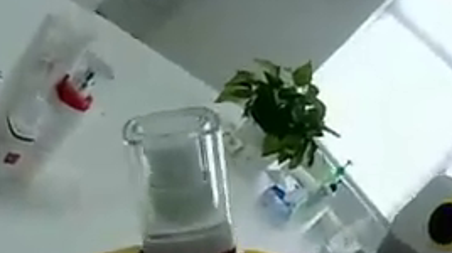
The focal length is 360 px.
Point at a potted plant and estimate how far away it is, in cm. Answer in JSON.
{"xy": [277, 95], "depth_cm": 104.4}
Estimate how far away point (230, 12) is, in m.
2.984
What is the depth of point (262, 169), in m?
1.267
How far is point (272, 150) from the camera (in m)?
1.034
